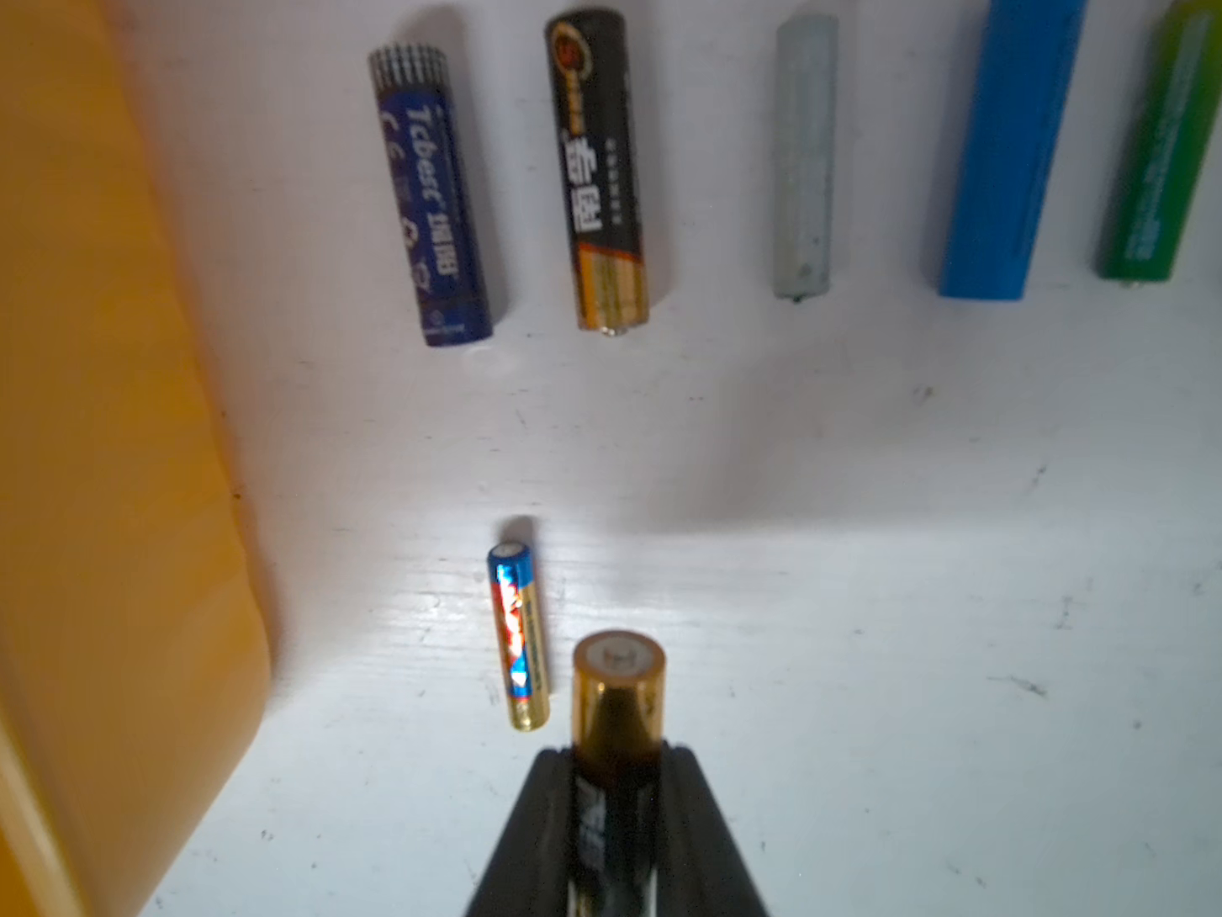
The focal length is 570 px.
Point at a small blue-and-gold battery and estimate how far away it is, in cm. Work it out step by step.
Pixel: (520, 639)
Opposite edges: (507, 541), (534, 728)
Size in pixels = sqrt((534 - 507)^2 + (728 - 541)^2) = 189 px
Physical size ≈ 4.4 cm
Distance = focal length * physical size / size in pixels = 570 * 4.4 / 189 = 13.3 cm
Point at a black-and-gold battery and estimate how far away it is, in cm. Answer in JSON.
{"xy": [618, 697], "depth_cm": 7.9}
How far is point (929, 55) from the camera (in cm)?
10.0
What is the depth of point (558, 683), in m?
0.14
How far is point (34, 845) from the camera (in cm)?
7.4
